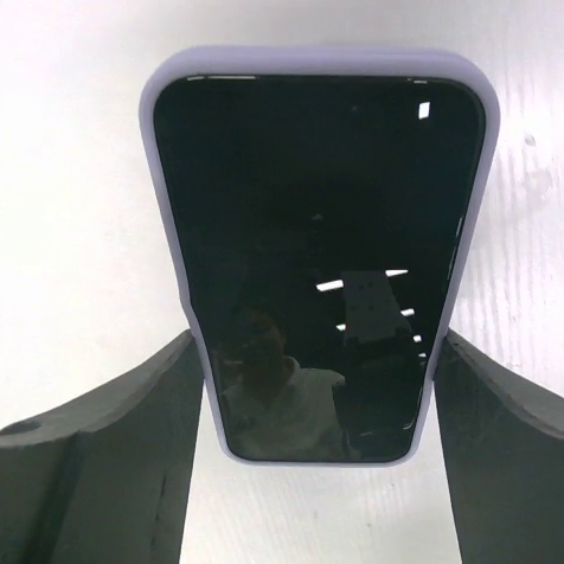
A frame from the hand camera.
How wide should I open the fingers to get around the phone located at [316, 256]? 7.4cm
